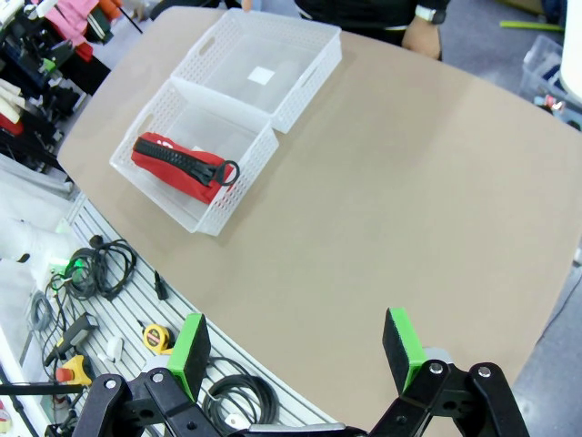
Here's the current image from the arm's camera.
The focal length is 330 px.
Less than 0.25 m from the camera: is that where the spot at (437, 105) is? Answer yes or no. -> No
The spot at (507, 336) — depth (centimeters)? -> 36.8 cm
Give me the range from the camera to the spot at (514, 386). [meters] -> 0.997 m
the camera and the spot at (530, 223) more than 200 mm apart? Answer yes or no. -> Yes
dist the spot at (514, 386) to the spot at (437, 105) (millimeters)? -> 1182 mm
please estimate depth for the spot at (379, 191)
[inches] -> 19.0 in
